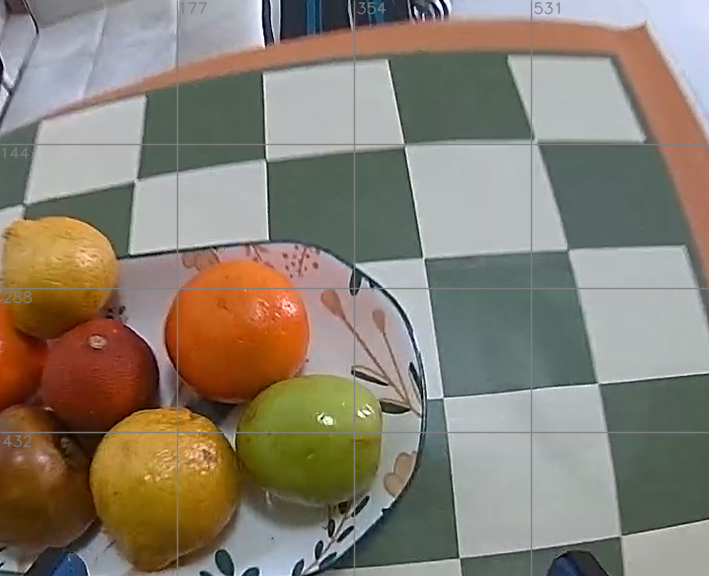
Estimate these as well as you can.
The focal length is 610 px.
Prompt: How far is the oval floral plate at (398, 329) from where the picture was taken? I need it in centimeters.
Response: 27.0 cm.

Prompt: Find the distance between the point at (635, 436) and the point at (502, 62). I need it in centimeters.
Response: 24.9 cm.

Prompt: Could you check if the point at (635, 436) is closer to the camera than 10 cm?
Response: No.

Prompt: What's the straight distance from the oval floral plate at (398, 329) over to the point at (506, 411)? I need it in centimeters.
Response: 6.7 cm.

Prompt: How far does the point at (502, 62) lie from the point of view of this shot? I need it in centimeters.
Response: 38.0 cm.

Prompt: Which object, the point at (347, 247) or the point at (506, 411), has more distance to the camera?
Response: The point at (347, 247).

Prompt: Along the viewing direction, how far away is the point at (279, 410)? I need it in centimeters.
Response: 23.0 cm.

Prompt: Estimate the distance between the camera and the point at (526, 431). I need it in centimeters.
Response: 27.6 cm.

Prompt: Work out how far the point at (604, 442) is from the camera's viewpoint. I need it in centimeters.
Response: 27.1 cm.

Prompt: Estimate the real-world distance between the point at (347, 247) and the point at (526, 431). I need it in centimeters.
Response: 13.1 cm.

